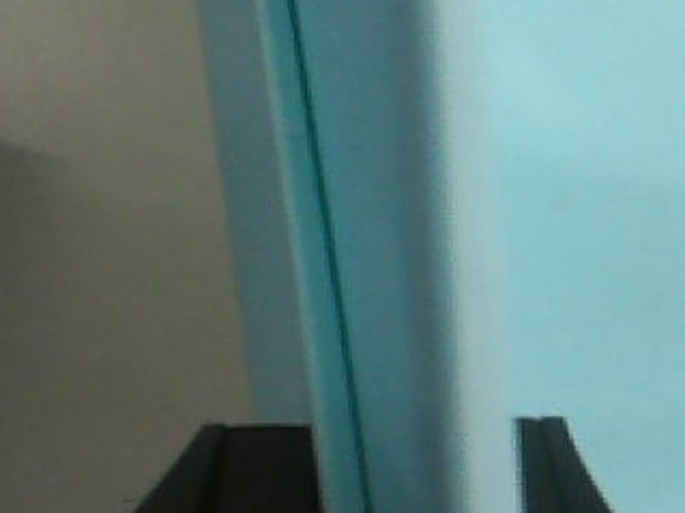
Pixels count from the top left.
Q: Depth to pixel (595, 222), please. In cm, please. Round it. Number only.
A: 20
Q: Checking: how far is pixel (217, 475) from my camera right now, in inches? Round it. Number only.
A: 4
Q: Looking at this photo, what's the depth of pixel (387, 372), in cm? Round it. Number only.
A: 8
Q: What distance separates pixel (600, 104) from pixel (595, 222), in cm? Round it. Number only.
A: 2
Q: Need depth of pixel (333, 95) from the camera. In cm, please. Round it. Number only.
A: 9
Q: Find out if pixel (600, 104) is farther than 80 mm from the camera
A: yep
